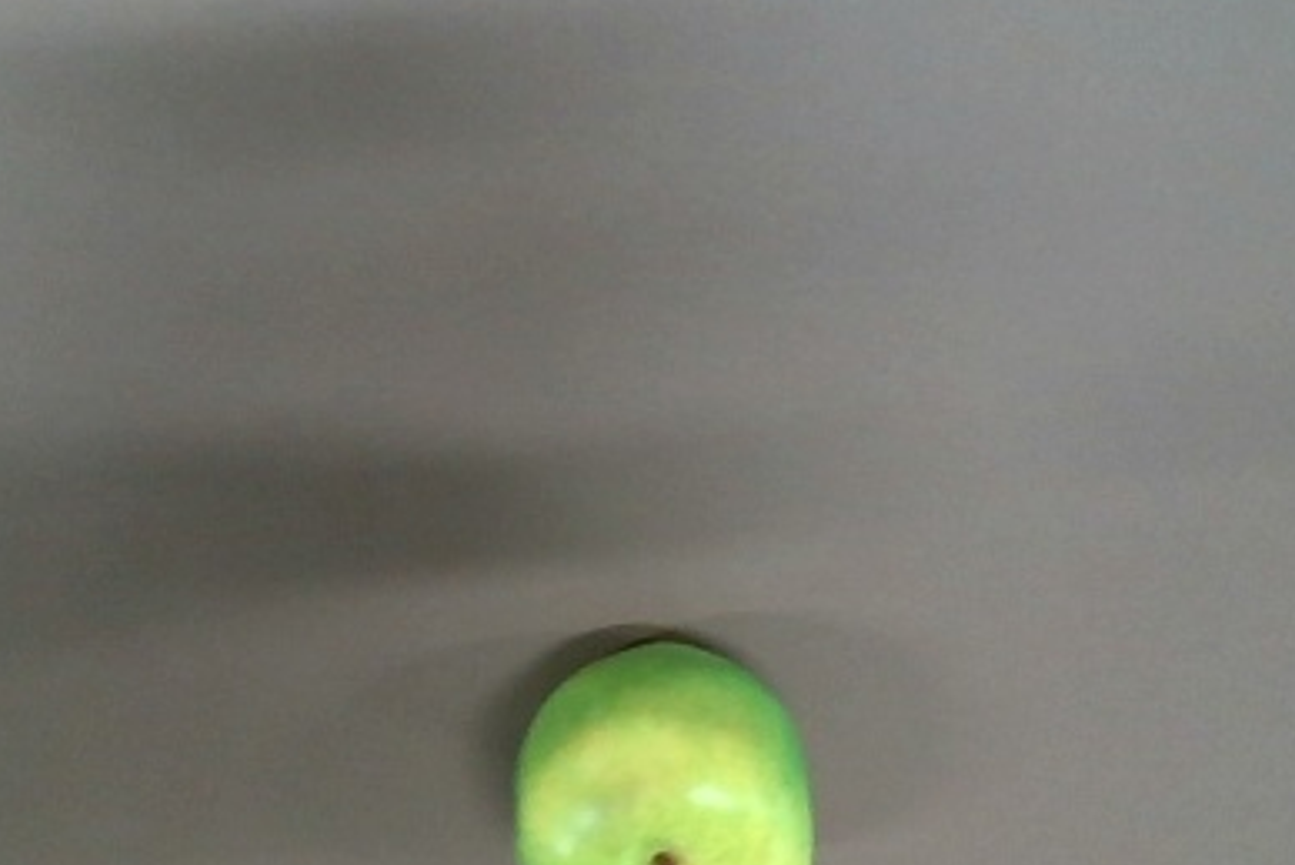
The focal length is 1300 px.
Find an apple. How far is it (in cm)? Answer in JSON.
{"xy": [659, 766], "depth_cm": 31.9}
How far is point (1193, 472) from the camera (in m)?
0.344
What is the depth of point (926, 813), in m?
0.394
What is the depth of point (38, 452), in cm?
33.4
